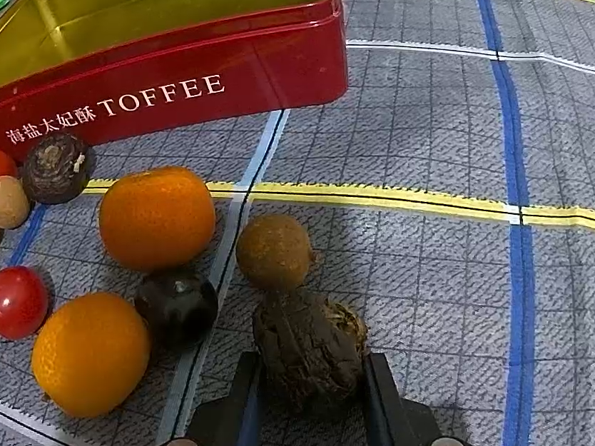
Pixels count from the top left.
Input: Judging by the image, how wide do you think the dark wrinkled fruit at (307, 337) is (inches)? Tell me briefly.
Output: To fit around the dark wrinkled fruit at (307, 337), the fingers should spread 1.1 inches.
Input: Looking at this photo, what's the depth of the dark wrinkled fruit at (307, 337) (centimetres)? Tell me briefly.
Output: Measured from the camera, the dark wrinkled fruit at (307, 337) is 11.0 centimetres away.
